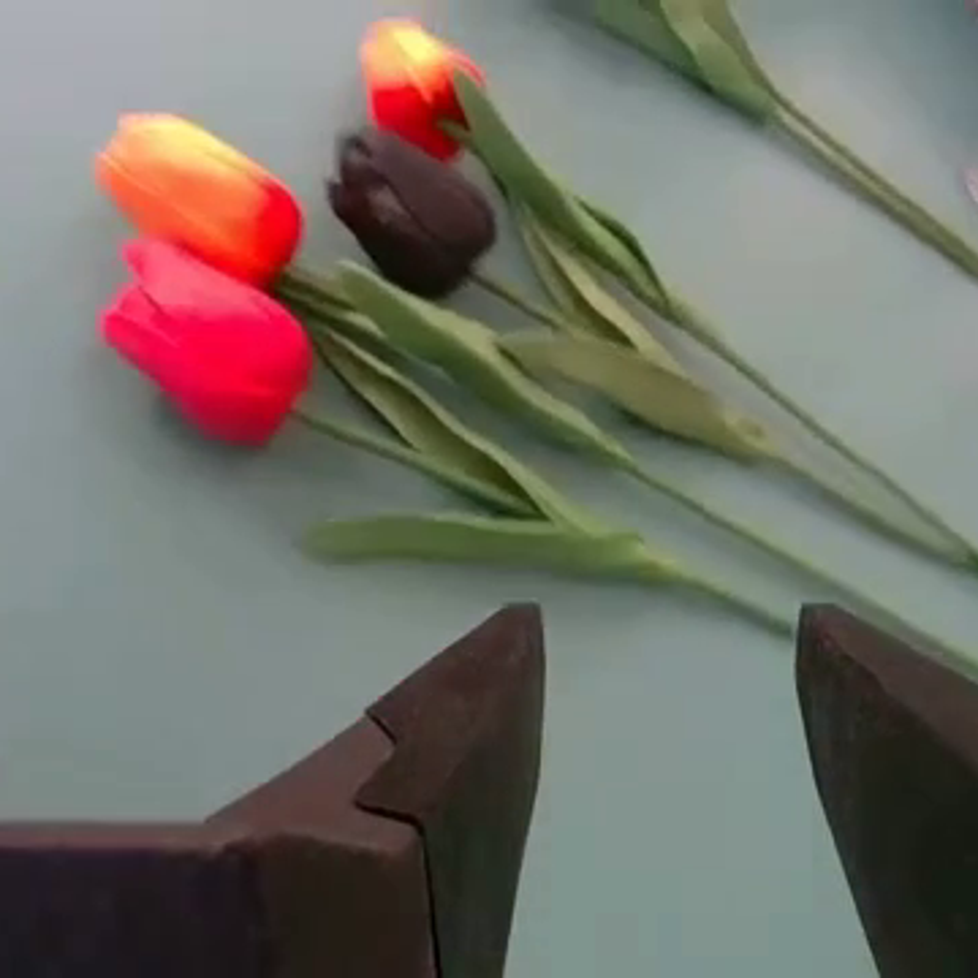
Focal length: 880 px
Q: Which horizontal direction in the camera image points from the red tulip at pixel (205, 335) toward the dark tulip at pixel (417, 215): left or right?
A: right
Q: To tow the red tulip at pixel (205, 335) over to the dark tulip at pixel (417, 215), which way should the robot drag it, left or right?
A: right
Q: In the camera view, is neither 'the gripper is right of the orange tulip at pixel (205, 202)' nor 'the orange tulip at pixel (205, 202) is left of the gripper' false?
A: yes
Q: If only the orange tulip at pixel (205, 202) can be moved, which way, left or right, should it go in the camera image to line up with the gripper?
A: right
